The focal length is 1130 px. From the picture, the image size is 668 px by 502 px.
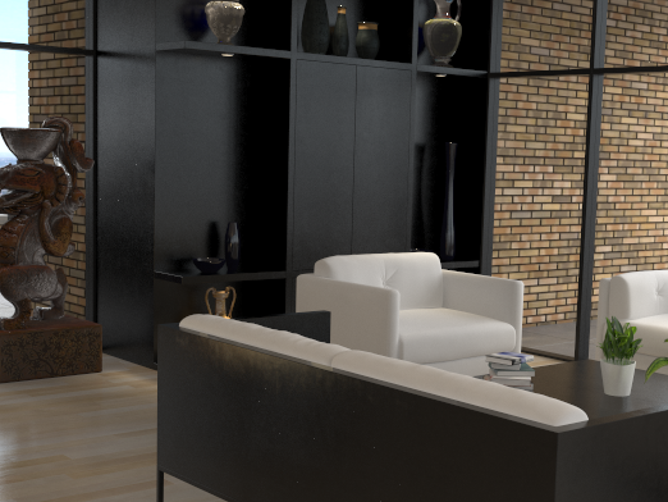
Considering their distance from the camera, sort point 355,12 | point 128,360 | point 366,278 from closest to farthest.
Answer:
point 366,278
point 128,360
point 355,12

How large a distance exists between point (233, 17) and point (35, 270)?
1971mm

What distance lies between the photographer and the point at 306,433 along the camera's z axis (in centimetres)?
367

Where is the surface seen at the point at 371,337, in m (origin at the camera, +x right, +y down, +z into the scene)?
(0.20, 0.45, 5.80)

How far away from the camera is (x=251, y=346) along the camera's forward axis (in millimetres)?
3970

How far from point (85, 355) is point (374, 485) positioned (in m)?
4.07

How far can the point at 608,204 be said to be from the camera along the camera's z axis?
301 inches

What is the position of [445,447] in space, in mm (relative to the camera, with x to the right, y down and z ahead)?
(315, 553, 3147)

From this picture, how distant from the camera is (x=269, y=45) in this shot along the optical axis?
7514 mm

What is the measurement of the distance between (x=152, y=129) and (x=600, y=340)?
305 cm

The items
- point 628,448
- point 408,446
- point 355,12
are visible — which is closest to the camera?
point 628,448

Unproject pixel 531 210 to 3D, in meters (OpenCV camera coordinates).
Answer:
(1.45, -0.29, 8.20)

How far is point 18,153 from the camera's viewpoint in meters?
7.00

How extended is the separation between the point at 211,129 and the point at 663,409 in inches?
189

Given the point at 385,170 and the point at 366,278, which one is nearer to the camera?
the point at 366,278

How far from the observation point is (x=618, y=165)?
24.8 feet

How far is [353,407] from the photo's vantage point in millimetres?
3468

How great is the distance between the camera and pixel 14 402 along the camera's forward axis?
6.31 metres

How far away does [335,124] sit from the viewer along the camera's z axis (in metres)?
7.60

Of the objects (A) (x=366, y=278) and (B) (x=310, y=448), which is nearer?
(B) (x=310, y=448)

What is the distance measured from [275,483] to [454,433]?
92cm

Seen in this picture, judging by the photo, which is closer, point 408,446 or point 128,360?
point 408,446

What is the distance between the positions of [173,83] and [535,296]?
3000 millimetres
